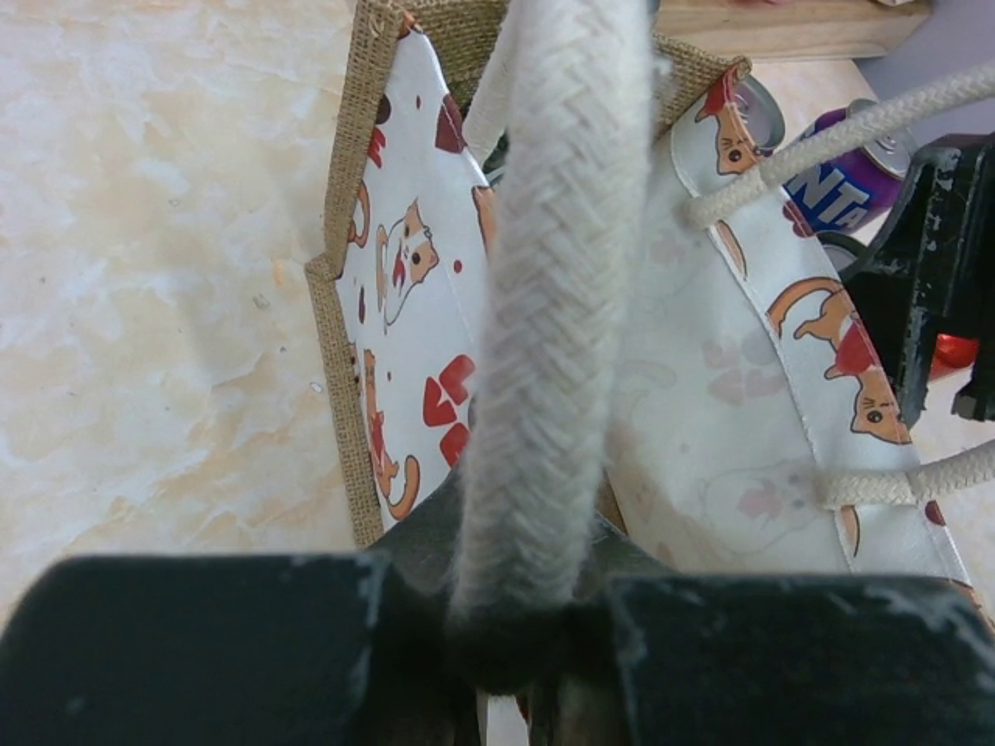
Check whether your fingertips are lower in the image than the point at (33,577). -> No.
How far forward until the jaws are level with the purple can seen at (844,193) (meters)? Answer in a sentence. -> The forward distance from the fingertips along the approach axis to the purple can seen at (844,193) is 0.204 m.
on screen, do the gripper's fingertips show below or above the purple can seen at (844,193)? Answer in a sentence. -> The gripper's fingertips appear below the purple can seen at (844,193) in the image.
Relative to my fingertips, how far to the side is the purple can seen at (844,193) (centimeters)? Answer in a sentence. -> Relative to the jaws, the side-to-side position of the purple can seen at (844,193) is 18.0 cm right.
